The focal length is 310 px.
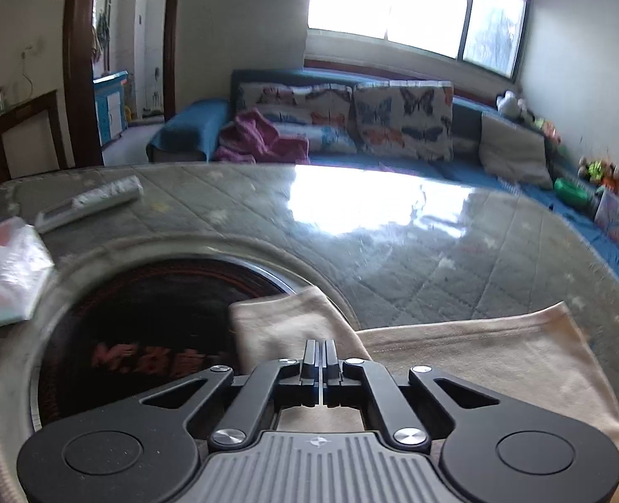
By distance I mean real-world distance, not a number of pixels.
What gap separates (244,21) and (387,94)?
37.35 inches

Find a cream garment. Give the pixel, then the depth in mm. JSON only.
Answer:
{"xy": [485, 354], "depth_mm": 204}

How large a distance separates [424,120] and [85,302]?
1.822 metres

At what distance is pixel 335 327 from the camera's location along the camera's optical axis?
0.215m

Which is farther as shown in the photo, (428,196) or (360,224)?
(428,196)

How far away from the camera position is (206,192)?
375mm

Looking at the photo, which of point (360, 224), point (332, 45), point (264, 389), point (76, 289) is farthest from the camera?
point (332, 45)

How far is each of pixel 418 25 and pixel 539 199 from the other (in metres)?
1.814

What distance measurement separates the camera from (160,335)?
0.205m

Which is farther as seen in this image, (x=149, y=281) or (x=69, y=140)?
(x=69, y=140)

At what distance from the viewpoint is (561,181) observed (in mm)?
1513

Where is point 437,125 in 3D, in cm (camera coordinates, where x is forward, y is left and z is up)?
(162.3, -75.0, 75.8)

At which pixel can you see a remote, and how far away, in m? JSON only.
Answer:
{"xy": [89, 202], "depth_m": 0.318}

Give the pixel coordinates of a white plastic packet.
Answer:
(9, 266)

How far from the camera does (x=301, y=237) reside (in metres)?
0.315

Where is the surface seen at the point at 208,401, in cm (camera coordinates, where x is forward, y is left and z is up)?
(7.7, 2.9, -4.2)

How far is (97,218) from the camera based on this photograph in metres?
0.317

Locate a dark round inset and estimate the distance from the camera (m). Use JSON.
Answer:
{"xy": [150, 313], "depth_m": 0.221}

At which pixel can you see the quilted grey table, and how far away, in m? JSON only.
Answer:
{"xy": [401, 246], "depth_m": 0.319}

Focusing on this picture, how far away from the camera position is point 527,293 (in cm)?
27.6

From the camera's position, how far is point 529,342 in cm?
21.4

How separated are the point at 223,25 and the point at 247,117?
72.9 centimetres
